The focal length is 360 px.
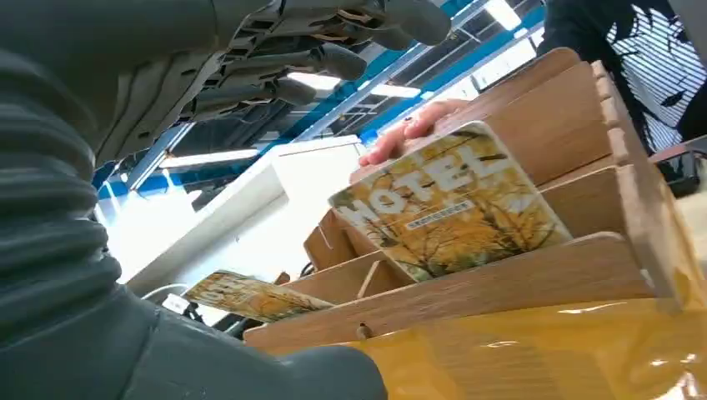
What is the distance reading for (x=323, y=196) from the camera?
1.859 ft
